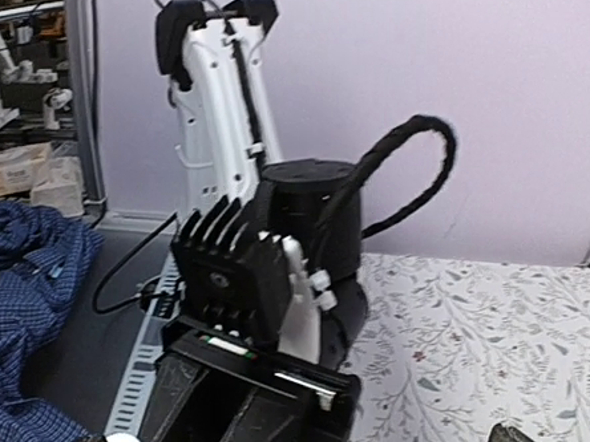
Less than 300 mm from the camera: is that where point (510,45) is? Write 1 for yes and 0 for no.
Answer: 0
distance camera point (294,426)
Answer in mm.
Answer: 168
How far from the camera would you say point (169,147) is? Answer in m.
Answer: 0.752
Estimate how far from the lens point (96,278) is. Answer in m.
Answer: 0.665
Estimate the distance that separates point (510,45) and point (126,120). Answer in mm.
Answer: 650
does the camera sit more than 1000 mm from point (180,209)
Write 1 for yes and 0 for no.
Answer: 0
